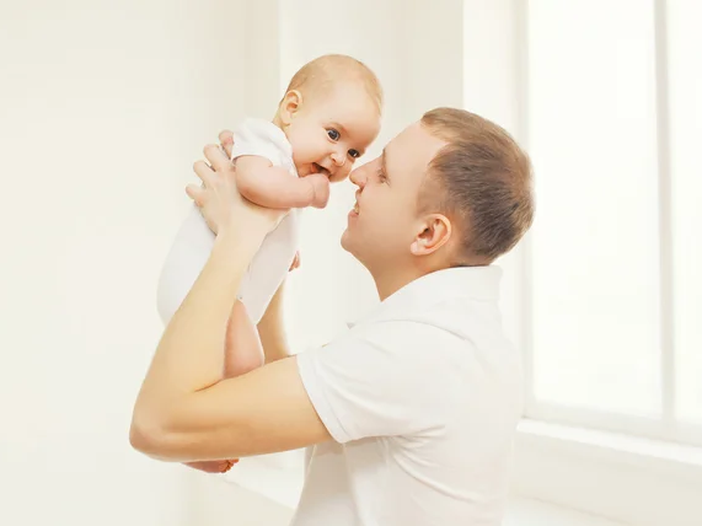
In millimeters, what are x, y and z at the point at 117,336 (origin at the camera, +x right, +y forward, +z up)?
(-763, 2309, -239)

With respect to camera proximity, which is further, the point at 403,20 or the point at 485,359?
the point at 403,20

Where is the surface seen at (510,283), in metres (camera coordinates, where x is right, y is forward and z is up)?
(0.49, 2.18, -0.06)

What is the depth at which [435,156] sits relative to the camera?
1.09 m

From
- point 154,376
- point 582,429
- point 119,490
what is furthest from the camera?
point 119,490

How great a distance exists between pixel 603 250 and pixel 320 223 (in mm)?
906

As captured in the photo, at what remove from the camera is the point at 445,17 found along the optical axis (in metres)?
2.17

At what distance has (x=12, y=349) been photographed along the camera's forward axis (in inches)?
83.6

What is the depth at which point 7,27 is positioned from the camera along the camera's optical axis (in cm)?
214

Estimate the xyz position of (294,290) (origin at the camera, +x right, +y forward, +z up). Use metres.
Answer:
(-0.19, 2.37, -0.09)

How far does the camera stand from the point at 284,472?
2.32m

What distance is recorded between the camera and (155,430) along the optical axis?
989 millimetres

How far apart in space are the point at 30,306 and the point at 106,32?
92 cm

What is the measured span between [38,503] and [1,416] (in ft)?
0.99

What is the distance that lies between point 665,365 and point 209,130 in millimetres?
1675

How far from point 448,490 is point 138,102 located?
71.6 inches

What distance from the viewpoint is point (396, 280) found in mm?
1192

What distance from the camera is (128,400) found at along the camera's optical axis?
2320 millimetres

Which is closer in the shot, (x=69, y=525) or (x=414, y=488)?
(x=414, y=488)

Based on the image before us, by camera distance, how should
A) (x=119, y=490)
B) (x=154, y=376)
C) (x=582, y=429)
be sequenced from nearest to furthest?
(x=154, y=376)
(x=582, y=429)
(x=119, y=490)

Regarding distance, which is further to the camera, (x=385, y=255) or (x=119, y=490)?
(x=119, y=490)

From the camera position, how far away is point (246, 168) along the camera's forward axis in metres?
1.18

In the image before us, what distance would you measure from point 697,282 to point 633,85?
585 millimetres
